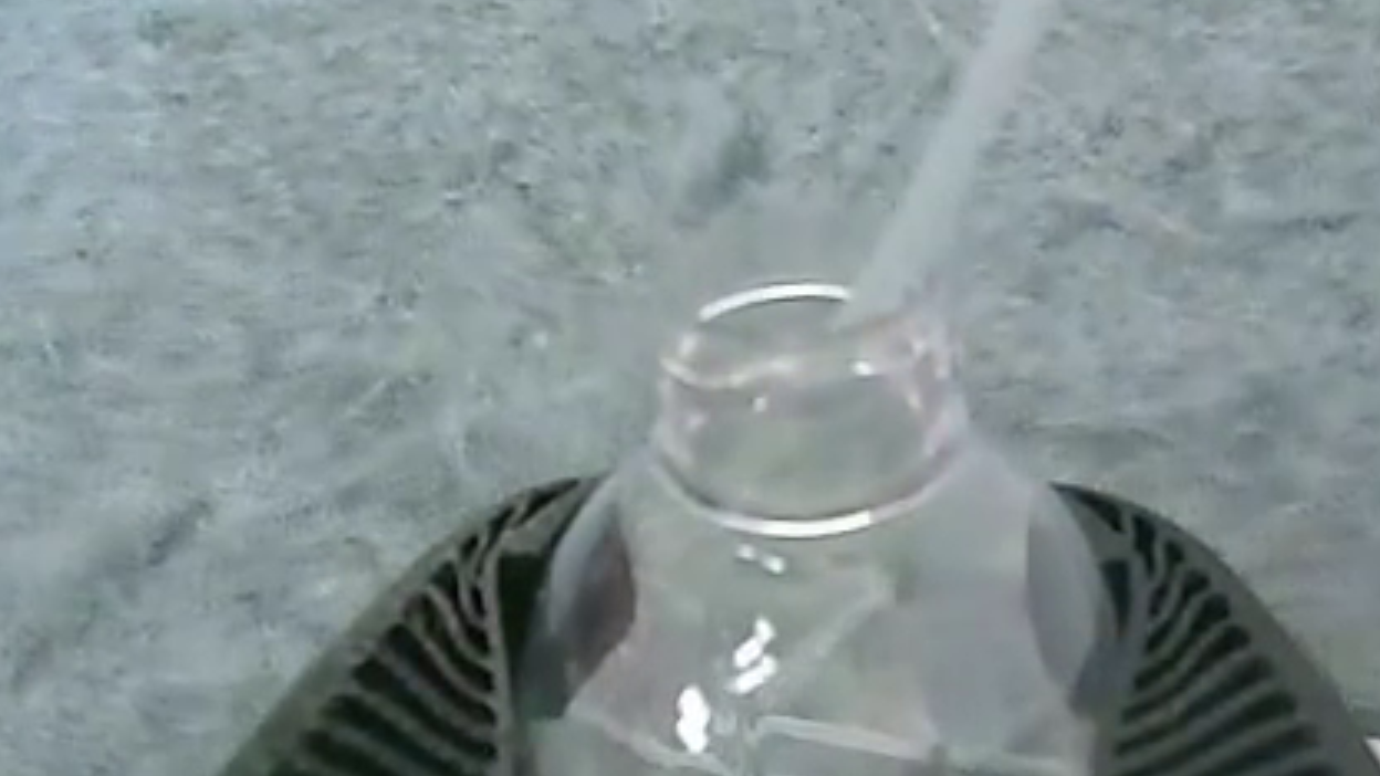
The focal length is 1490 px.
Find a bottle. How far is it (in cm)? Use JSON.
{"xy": [814, 645], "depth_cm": 12.4}
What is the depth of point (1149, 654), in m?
0.102
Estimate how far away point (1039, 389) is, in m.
0.275
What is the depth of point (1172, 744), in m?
0.093
